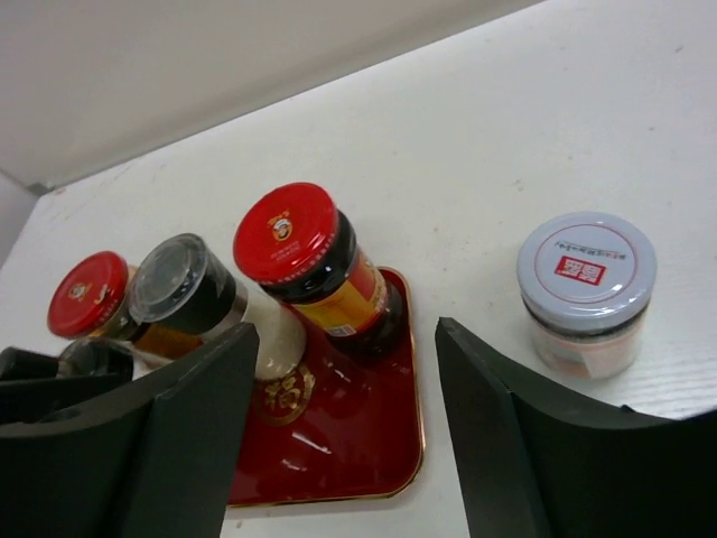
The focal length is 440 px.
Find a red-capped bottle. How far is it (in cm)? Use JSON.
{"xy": [295, 241], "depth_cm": 23.8}
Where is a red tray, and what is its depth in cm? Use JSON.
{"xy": [334, 430], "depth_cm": 32.1}
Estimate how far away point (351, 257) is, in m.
0.256
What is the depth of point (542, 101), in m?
0.400
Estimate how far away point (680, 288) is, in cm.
27.6
